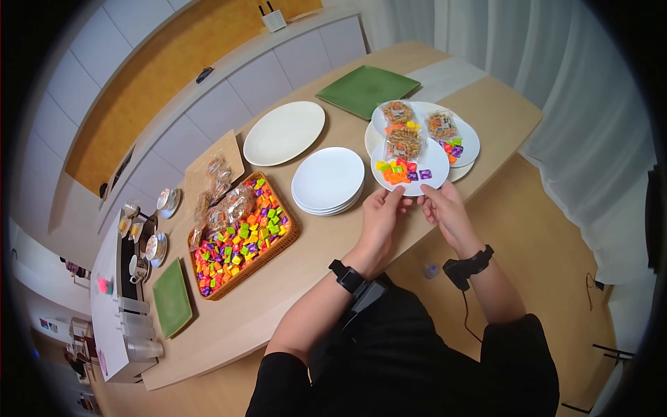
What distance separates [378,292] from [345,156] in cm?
31.5

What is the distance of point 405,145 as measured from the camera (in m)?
0.439

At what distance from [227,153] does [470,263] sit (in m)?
0.845

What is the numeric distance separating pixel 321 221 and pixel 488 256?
0.382m

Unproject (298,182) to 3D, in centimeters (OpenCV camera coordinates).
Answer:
(-9.0, -8.6, 50.6)

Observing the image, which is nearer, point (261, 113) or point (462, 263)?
point (462, 263)

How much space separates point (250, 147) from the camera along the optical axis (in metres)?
0.680

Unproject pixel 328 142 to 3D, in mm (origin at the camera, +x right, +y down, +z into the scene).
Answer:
(-21, -226, 611)

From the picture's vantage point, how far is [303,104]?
0.659 metres

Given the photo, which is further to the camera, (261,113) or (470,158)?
(261,113)

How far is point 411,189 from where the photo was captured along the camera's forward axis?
1.372ft

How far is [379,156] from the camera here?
0.462 m

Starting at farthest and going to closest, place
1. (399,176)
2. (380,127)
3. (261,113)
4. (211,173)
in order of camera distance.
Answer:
(261,113), (211,173), (380,127), (399,176)

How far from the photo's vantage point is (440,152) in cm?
42.5

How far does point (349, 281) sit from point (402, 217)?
0.619 ft

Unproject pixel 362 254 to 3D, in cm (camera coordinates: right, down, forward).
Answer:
(4.6, 6.4, 36.7)

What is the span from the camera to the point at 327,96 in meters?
0.707

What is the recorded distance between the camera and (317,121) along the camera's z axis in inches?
24.42

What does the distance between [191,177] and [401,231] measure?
32.23 inches

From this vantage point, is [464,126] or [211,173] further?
[211,173]

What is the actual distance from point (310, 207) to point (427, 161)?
0.285 meters

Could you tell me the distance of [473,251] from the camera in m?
0.333

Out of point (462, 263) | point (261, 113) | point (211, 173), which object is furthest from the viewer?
point (261, 113)
